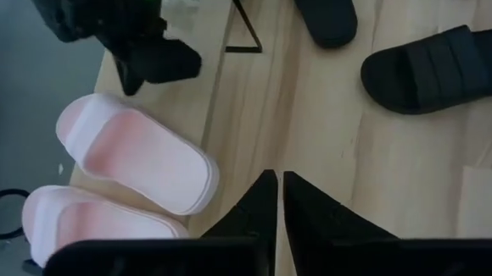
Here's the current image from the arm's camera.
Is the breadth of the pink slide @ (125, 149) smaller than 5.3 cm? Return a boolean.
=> false
